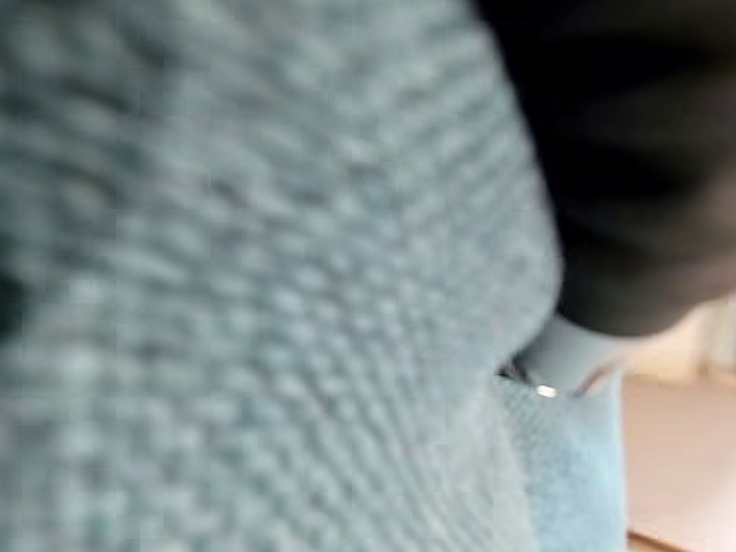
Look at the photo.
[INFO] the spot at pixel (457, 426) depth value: 5.9 centimeters.
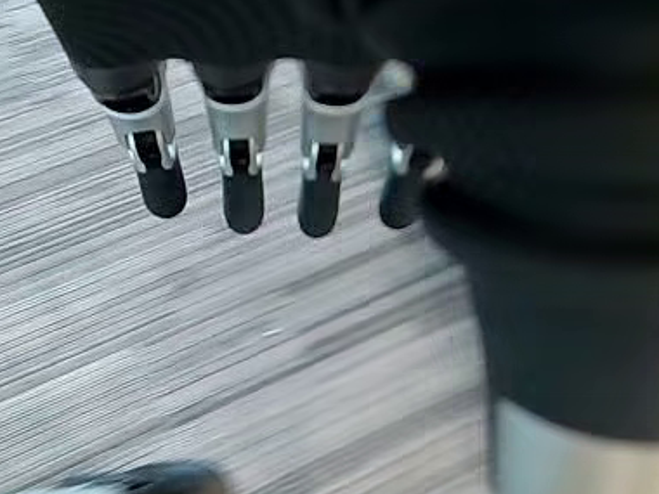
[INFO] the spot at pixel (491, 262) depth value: 6.5 centimeters.
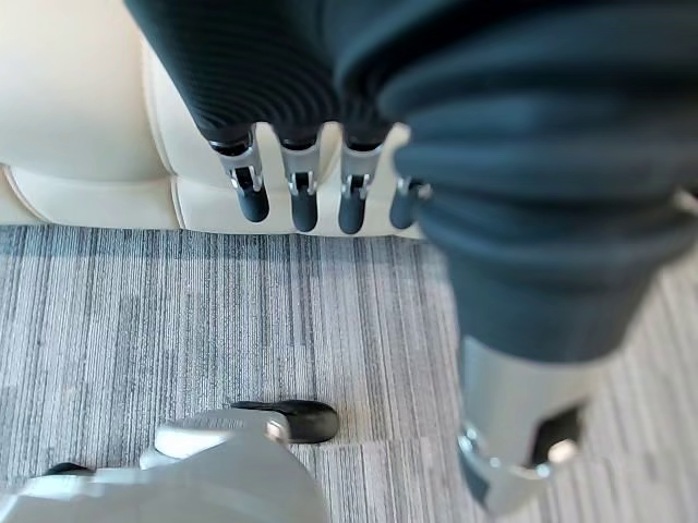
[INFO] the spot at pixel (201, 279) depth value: 59.1 centimeters.
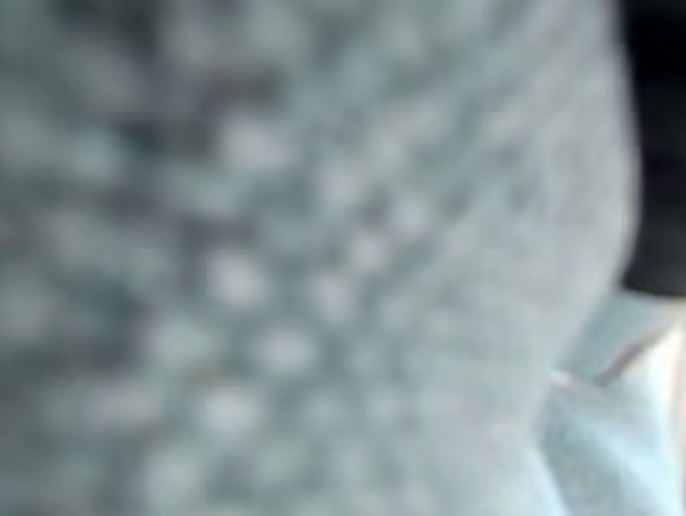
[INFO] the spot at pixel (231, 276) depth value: 6.1 centimeters.
